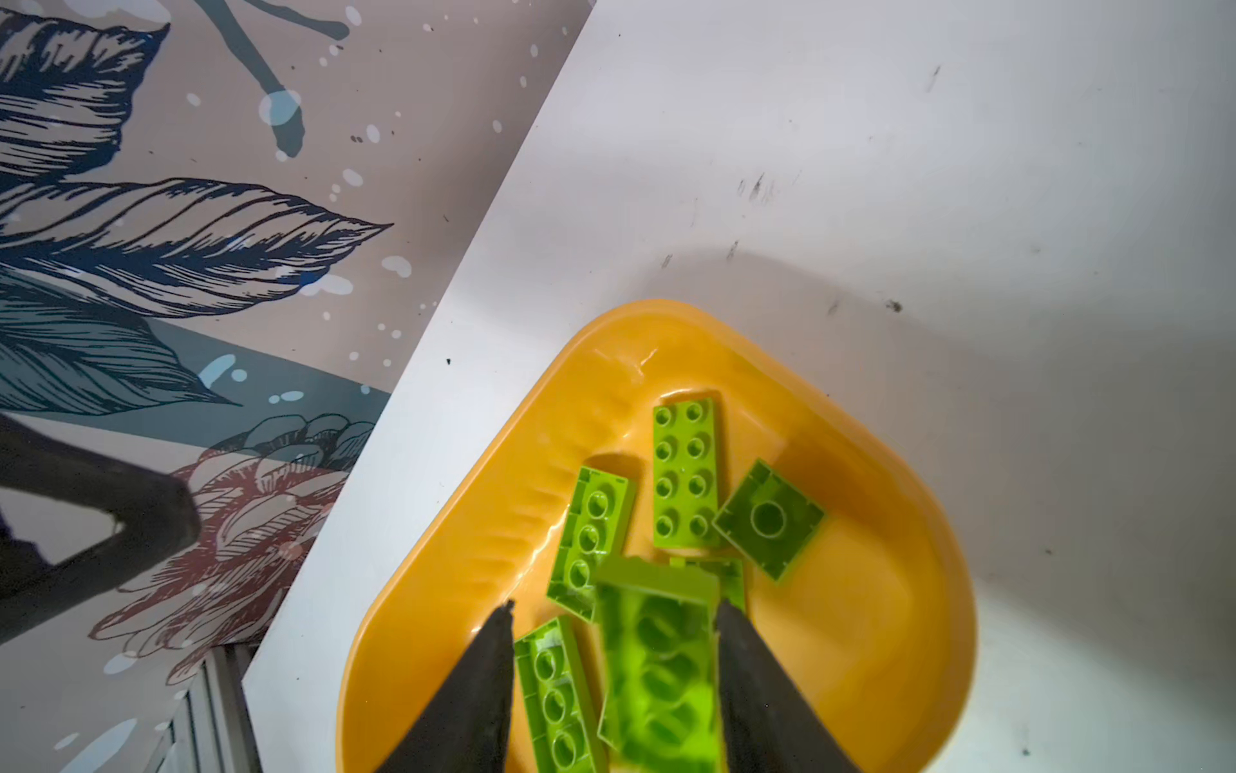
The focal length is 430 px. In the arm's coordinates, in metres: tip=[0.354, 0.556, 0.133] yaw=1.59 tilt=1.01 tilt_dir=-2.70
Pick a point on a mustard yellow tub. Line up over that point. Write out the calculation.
Mustard yellow tub: at (870, 603)
Spot straight below the gripper: (755, 604)
Error right in the picture ≈ 0.041 m
Error up in the picture ≈ 0.001 m
Picture right, in the arm's axes = (cos(yaw), sin(yaw)) = (cos(1.59), sin(1.59)) = (-0.019, 1.000)
Picture up, in the arm's axes = (-sin(yaw), cos(yaw)) = (-1.000, -0.019)
Move = error right * picture right + error up * picture up = 0.041 * (-0.019, 1.000) + 0.001 * (-1.000, -0.019) = (-0.002, 0.041) m
Goal = tip + move = (0.354, 0.556) + (-0.002, 0.041) = (0.352, 0.597) m
Distance to move = sqrt((-0.002)^2 + 0.041^2) = 0.041 m
Lined up to begin with (within 0.02 m)? 0.041 >= 0.02, so no
